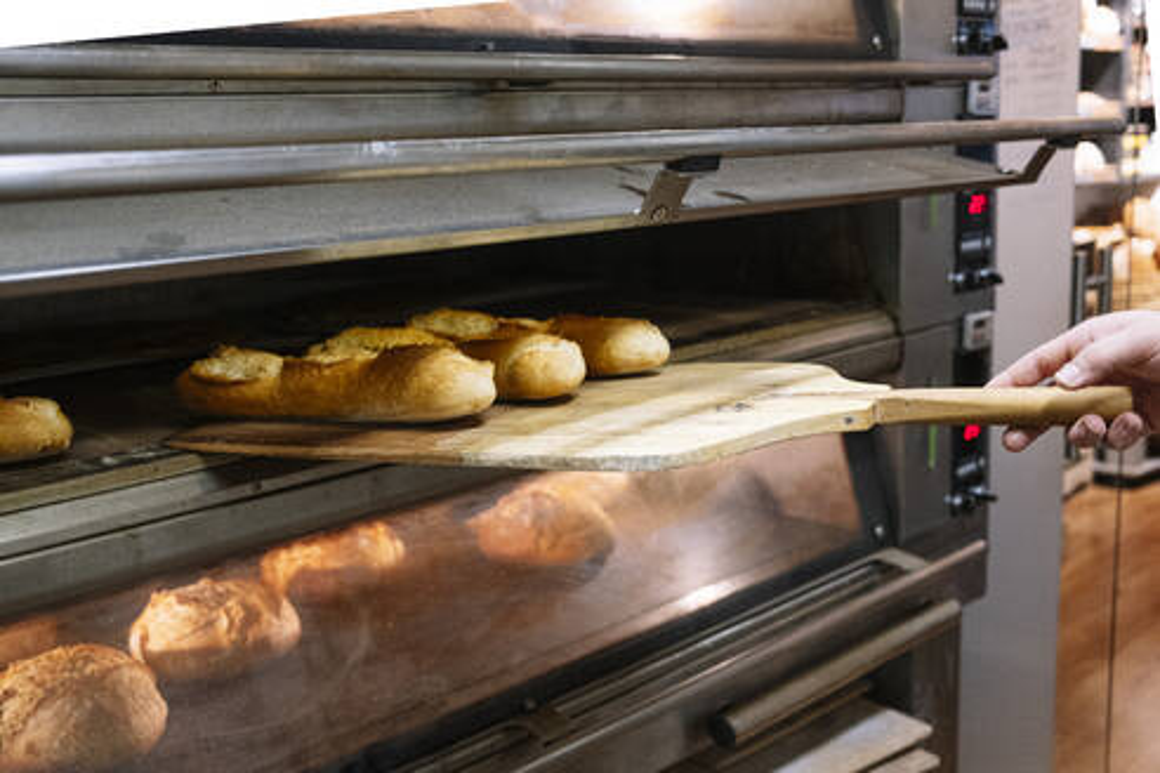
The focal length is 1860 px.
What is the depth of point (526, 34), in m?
1.593
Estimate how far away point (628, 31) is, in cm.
167.2
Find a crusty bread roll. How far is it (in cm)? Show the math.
Location: (340, 385)
Opposite edges: (178, 385), (493, 385)
Span in the image = 493 - 178 = 315 px
Physical span: about 24.6 cm
Distance = focal length * physical span / span in the image = 1860 * 24.6 / 315 = 145.3 cm
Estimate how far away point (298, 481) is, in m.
1.445
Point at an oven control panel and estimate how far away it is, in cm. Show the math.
Location: (974, 243)
Opposite edges: (974, 192), (974, 291)
Span in the image = 291 - 192 = 99 px
Physical span: about 10.7 cm
Distance = focal length * physical span / span in the image = 1860 * 10.7 / 99 = 201.0 cm
